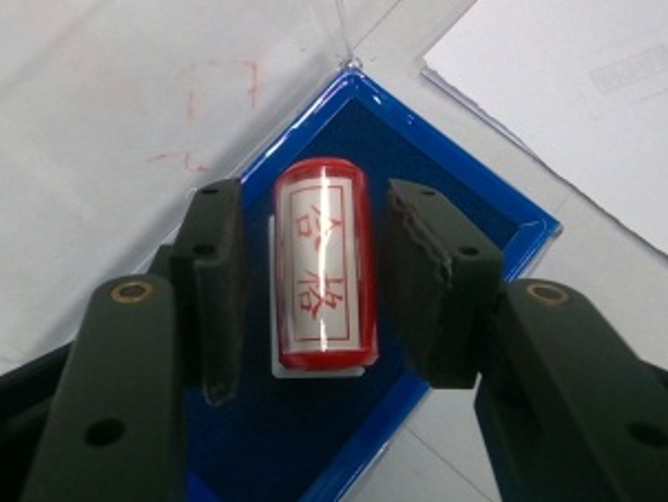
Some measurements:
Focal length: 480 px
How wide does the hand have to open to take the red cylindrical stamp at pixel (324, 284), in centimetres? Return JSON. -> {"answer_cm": 2.2}
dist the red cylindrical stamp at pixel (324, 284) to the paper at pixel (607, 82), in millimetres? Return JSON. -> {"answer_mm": 144}
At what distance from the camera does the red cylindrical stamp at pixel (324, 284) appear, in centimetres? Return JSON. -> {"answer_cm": 10.3}
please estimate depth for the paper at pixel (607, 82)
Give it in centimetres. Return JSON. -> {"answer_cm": 17.0}
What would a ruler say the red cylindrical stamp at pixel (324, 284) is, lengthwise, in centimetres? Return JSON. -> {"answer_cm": 4.6}
